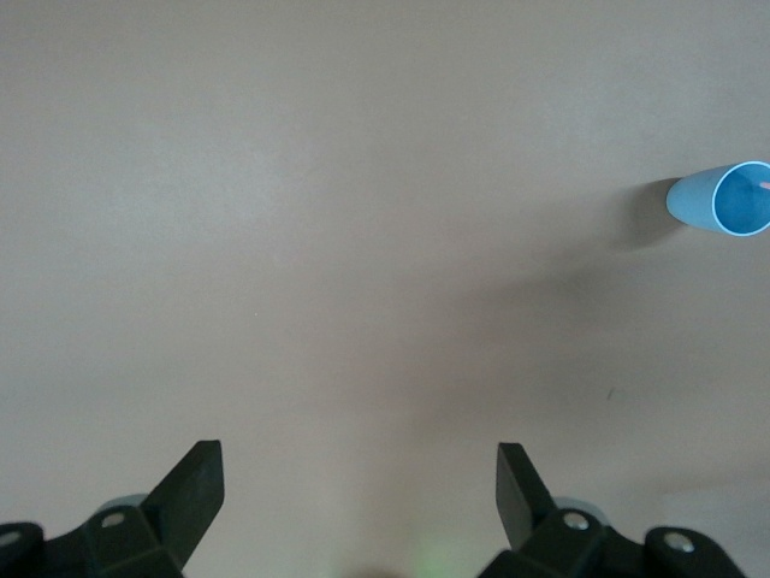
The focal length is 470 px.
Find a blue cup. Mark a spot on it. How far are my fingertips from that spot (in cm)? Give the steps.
Where the fingertips would meet: at (359, 470), depth ~ 16.4 cm
Blue cup: at (726, 199), depth ~ 57.1 cm
Ahead = object depth - fingertip depth = 57.1 - 16.4 = 40.7 cm
Right of the fingertips ~ 42.8 cm
Down from the fingertips ~ -18.0 cm
Total distance = sqrt(ahead**2 + right**2 + down**2) = sqrt(40.7**2 + 42.8**2 + (-18.0)**2) = 61.7 cm
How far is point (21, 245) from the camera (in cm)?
59.3
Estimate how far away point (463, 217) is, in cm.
59.4
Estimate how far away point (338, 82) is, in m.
0.559
